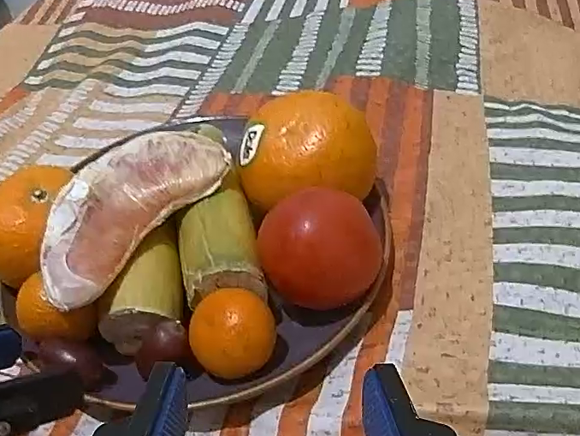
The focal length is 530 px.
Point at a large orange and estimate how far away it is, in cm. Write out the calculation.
Position in the image: (307, 138)
Edges: (238, 157), (373, 138)
Size in pixels = sqrt((373 - 238)**2 + (157 - 138)**2) = 136 px
True size ~ 6.1 cm
Depth = focal length * true size / size in pixels = 530 * 6.1 / 136 = 23.8 cm
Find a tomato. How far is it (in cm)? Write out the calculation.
Position in the image: (316, 242)
Edges: (292, 194), (347, 304)
Size in pixels = sqrt((347 - 292)**2 + (304 - 194)**2) = 123 px
True size ~ 4.8 cm
Depth = focal length * true size / size in pixels = 530 * 4.8 / 123 = 20.7 cm
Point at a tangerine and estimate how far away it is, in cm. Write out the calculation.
Position in the image: (231, 324)
Edges: (232, 288), (232, 379)
Size in pixels = 379 - 288 = 91 px
True size ~ 3.4 cm
Depth = focal length * true size / size in pixels = 530 * 3.4 / 91 = 19.8 cm
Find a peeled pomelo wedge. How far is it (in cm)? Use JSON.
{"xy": [126, 192], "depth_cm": 21.8}
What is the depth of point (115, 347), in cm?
21.5
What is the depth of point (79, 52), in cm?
45.7
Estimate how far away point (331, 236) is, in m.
0.20
